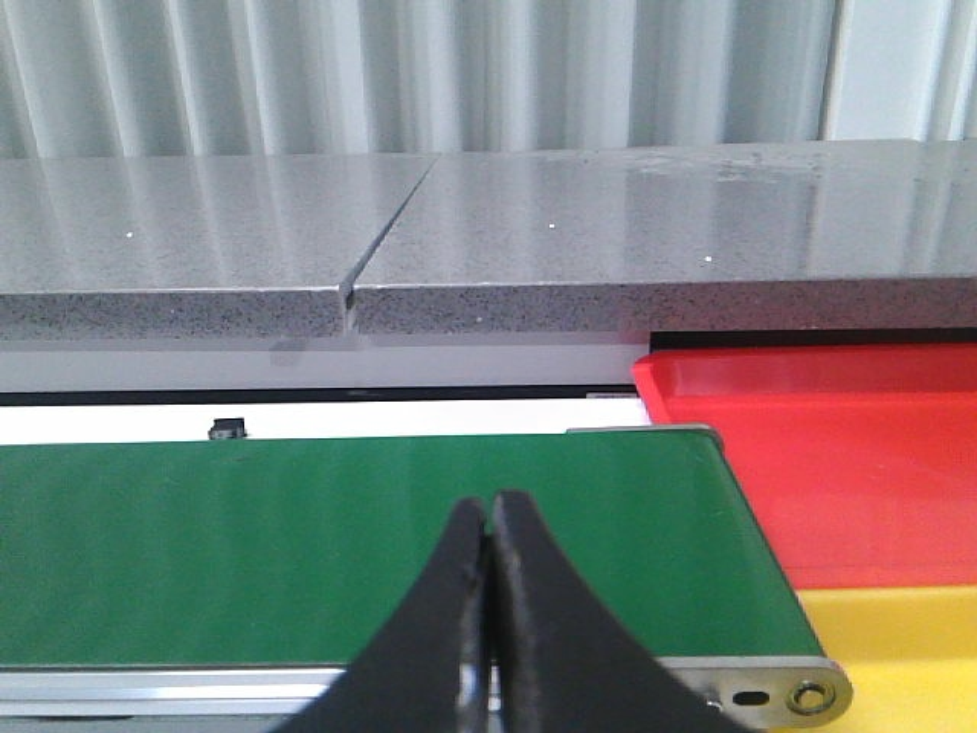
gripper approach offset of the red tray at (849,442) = 326 mm
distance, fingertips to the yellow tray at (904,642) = 277 mm
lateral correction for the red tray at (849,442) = Right
